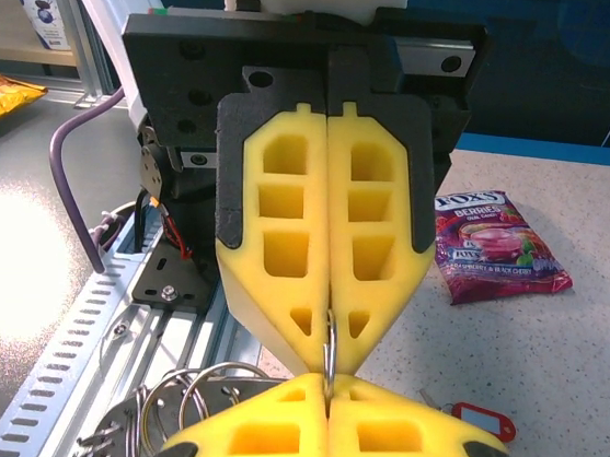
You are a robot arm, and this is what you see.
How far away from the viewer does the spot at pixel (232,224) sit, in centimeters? Estimated at 9.6 cm.
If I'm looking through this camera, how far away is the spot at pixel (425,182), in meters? About 0.102 m from the camera.
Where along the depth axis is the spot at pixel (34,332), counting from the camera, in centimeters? Somewhere near 36.5 cm.
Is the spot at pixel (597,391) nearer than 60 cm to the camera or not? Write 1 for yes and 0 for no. 1
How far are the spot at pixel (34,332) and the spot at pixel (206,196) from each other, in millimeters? Around 184 mm.
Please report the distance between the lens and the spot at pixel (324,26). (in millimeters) Maybe 121 mm.
